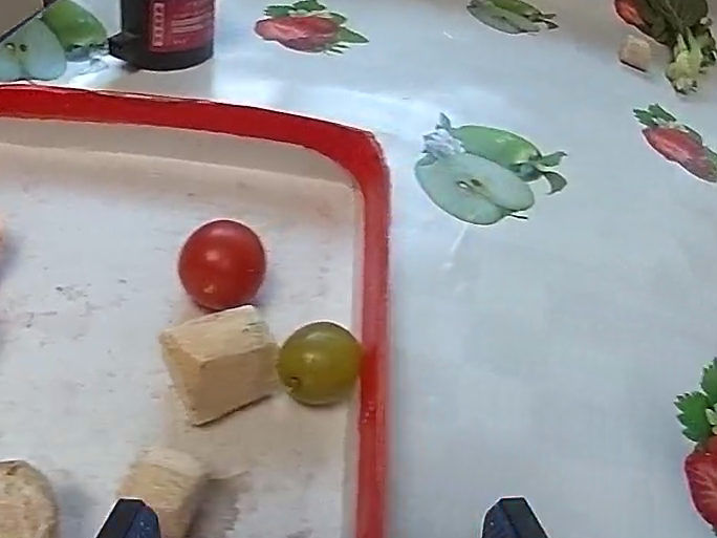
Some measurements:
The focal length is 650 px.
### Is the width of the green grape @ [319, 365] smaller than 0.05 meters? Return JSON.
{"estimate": true}

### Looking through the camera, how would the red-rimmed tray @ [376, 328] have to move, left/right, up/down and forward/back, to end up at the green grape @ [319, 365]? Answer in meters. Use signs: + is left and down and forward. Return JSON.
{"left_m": 0.018, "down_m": 0.012, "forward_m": -0.007}

